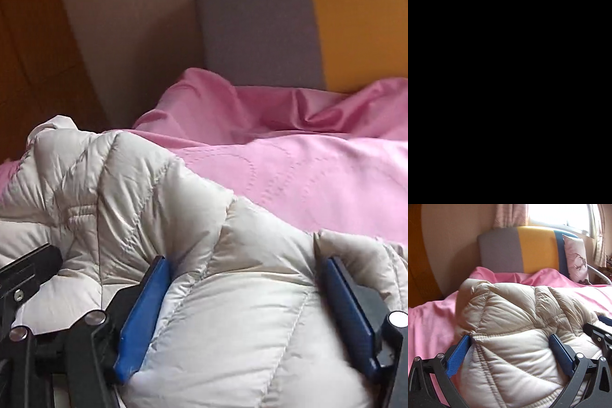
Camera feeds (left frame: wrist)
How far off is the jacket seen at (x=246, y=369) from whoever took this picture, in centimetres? About 7.4 centimetres from the camera.
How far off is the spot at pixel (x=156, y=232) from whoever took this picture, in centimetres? About 14.0 centimetres from the camera.
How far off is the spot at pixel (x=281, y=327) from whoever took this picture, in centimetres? About 8.5 centimetres from the camera.
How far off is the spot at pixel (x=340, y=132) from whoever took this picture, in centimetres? About 70.4 centimetres from the camera.
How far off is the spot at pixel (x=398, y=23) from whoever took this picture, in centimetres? About 59.5 centimetres from the camera.
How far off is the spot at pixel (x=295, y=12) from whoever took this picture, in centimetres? About 70.9 centimetres from the camera.
